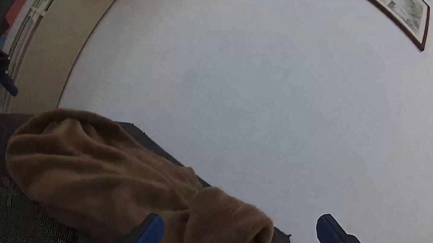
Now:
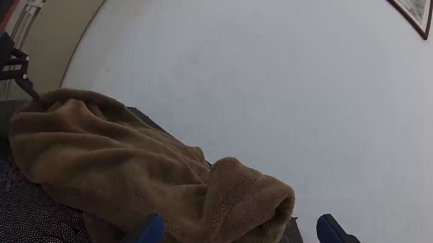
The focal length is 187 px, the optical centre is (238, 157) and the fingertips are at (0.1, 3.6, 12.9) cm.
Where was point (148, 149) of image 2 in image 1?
[136, 175]
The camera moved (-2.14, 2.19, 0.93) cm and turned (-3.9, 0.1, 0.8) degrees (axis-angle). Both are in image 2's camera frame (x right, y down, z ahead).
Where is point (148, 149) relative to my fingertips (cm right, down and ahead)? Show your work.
Match in image 1: (136, 175)
Lens distortion: too large to triangulate
Estimated depth ≈ 19.8 cm
Right of the camera ≈ -10.4 cm
Down from the camera ≈ -0.9 cm
From the fingertips = (right, down, depth) - fingertips = (-10.4, -0.9, 19.8) - (0.1, 3.6, 12.9) = (-10.5, -4.5, 6.9) cm
If I closed now, would that point be between the fingertips? no
